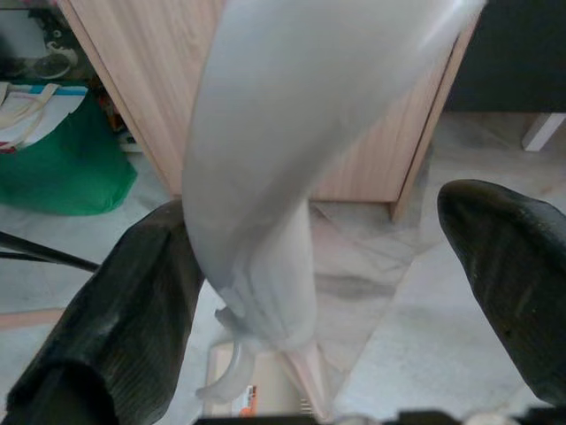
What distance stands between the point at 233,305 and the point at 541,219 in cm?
6.7

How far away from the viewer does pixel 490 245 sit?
0.256 feet

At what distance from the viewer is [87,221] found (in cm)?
95.9

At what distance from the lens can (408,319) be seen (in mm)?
769

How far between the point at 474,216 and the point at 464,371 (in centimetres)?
76.5

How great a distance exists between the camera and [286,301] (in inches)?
3.61

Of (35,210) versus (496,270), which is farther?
(35,210)

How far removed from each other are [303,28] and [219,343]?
787 mm

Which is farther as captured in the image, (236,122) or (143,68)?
(143,68)

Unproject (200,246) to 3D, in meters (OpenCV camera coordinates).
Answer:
(-0.016, 0.007, 0.070)

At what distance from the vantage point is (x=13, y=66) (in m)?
1.03

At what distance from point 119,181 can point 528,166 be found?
111.7 centimetres

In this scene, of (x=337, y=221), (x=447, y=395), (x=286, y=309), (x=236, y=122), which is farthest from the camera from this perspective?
(x=337, y=221)

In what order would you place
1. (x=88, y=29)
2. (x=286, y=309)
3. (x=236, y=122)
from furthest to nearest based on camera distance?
1. (x=88, y=29)
2. (x=286, y=309)
3. (x=236, y=122)

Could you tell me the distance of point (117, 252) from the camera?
6.6 centimetres

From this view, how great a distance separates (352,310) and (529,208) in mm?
758

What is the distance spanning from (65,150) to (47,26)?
46.0 centimetres

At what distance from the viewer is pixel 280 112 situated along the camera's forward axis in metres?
0.06

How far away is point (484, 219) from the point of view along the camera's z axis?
7.8cm

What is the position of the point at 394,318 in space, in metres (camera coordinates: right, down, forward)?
(0.248, 0.231, 0.771)

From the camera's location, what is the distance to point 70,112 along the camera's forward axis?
2.738ft

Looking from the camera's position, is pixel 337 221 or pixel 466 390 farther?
pixel 337 221

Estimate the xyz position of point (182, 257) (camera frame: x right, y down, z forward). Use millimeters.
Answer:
(-20, 9, 73)
